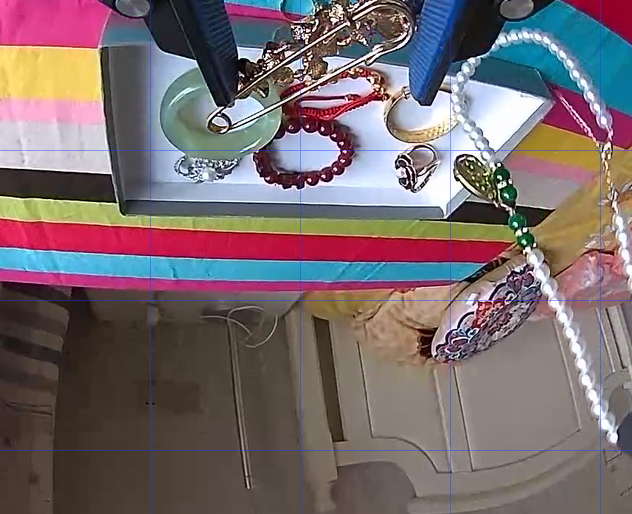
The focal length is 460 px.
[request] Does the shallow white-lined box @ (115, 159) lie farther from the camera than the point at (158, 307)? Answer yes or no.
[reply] No
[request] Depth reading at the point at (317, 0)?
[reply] Approximately 22.2 cm
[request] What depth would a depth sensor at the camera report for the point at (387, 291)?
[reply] Approximately 117.1 cm
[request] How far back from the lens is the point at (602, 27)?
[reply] Approximately 25.2 cm
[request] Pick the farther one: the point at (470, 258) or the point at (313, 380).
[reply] The point at (313, 380)
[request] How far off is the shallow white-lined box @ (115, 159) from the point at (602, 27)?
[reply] Approximately 36.6 cm
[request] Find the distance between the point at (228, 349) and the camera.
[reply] Approximately 122.2 cm
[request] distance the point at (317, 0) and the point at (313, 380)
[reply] Approximately 112.0 cm
